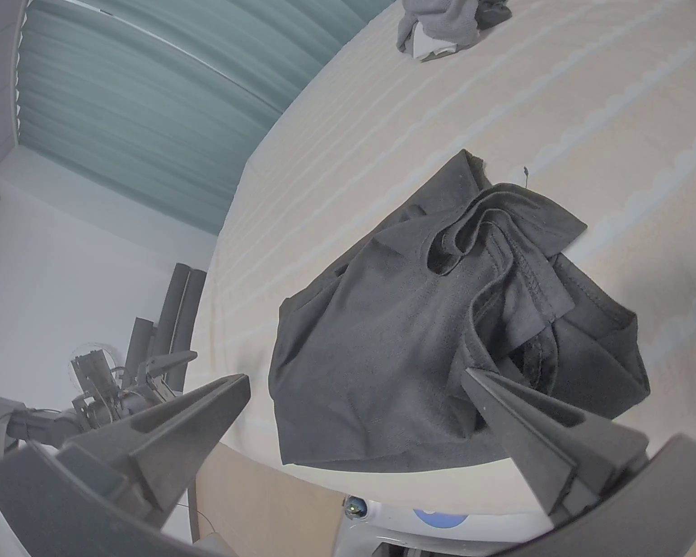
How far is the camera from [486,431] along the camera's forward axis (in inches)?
4.41

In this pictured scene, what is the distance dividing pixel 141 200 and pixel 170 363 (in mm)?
2529

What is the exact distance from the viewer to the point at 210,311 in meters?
0.698

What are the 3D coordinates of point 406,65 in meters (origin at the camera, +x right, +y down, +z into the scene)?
(0.107, -0.385, 0.320)

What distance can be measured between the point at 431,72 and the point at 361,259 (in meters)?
0.314

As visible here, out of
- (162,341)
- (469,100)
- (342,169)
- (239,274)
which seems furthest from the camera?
(162,341)

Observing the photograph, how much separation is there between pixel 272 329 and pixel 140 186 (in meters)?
2.399

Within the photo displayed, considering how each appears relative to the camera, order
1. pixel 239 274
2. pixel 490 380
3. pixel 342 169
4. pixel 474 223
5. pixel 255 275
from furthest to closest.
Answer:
1. pixel 239 274
2. pixel 255 275
3. pixel 342 169
4. pixel 474 223
5. pixel 490 380

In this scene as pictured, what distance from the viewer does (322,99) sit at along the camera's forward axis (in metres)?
0.624

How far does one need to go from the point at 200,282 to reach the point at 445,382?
249.5cm

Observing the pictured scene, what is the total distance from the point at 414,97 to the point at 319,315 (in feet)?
1.064

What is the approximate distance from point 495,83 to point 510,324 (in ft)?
0.838

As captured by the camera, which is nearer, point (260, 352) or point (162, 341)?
point (260, 352)

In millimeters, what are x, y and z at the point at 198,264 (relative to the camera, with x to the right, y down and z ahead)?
(-1555, -120, 2186)

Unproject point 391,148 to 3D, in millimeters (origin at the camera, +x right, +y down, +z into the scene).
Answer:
(57, -170, 277)

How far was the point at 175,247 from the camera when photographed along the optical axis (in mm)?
2045

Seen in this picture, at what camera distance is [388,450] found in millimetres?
150

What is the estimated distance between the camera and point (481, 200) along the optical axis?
5.48 inches

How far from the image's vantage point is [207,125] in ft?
4.317

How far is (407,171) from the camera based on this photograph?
24.4cm

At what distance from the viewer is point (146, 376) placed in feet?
0.821

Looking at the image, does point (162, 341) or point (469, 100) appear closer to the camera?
point (469, 100)

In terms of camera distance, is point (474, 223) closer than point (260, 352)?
Yes
